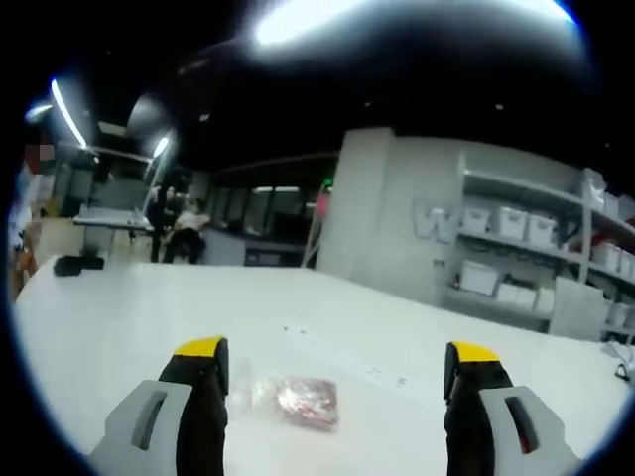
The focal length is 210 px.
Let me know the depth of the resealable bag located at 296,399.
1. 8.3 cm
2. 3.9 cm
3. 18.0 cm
3
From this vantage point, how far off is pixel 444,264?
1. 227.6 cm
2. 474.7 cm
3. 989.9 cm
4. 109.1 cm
1
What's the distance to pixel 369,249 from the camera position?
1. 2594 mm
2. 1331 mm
1
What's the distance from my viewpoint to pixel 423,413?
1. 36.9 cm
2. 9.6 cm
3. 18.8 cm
3
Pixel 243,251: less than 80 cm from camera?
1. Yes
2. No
2
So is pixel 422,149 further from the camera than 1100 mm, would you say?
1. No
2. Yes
2
